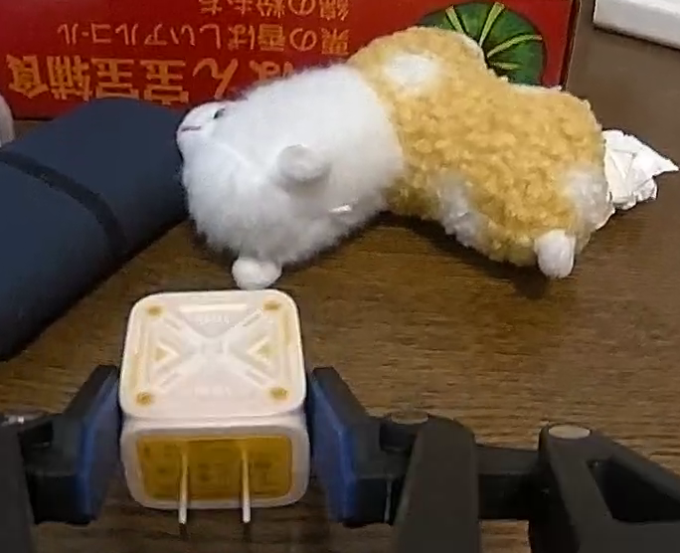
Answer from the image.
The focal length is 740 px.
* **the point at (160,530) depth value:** 15.9 cm
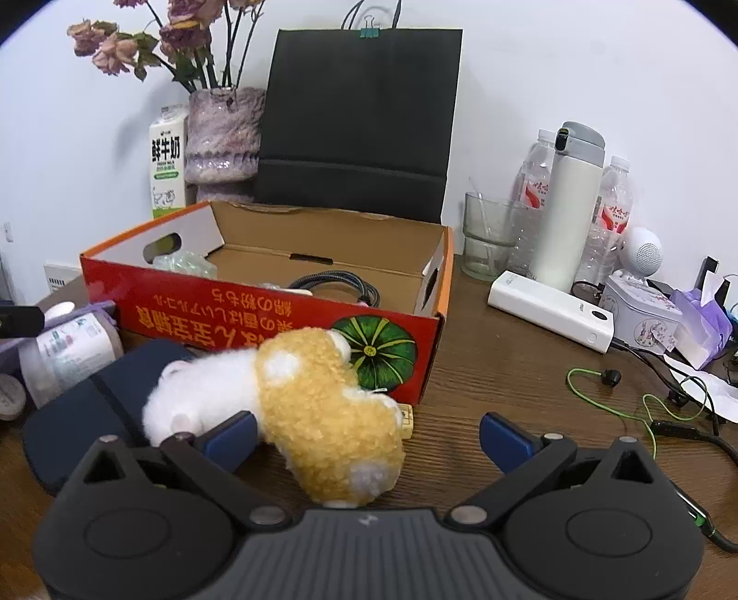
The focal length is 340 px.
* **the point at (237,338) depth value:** 22.6 cm
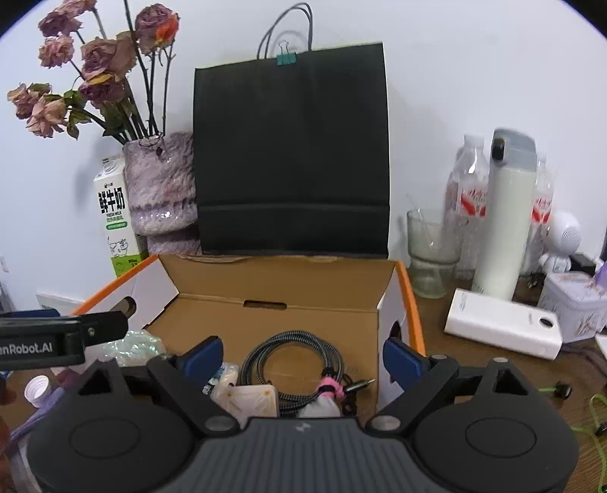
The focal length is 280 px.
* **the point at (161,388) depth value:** 6.9 cm
